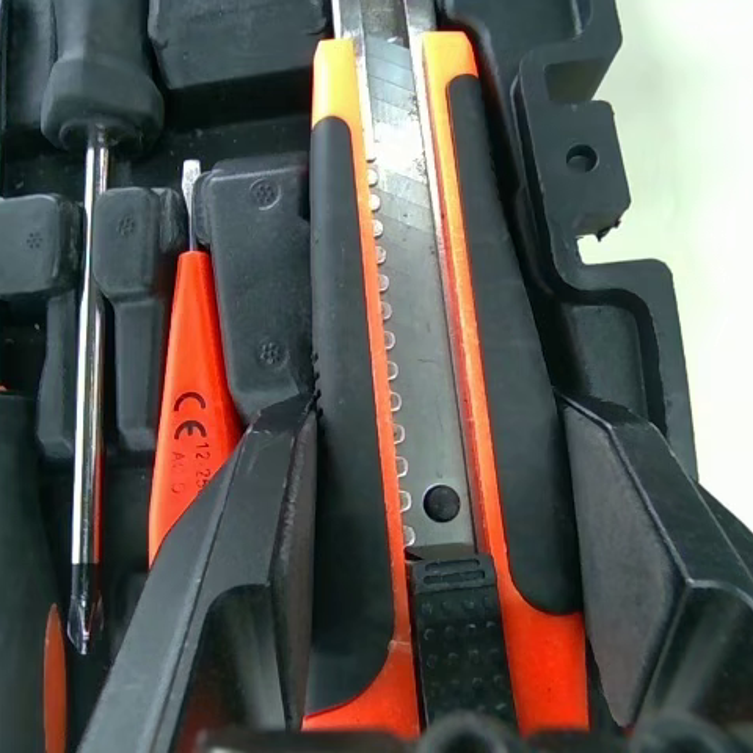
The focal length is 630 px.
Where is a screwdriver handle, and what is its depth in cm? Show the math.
Pixel: (99, 87)
Opposite edges: (50, 75), (151, 75)
Size in pixels = 151 - 50 = 101 px
True size ≈ 1.8 cm
Depth = focal length * true size / size in pixels = 630 * 1.8 / 101 = 11.2 cm
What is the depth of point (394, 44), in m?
0.101
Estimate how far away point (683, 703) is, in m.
0.062
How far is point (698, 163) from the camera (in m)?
0.128
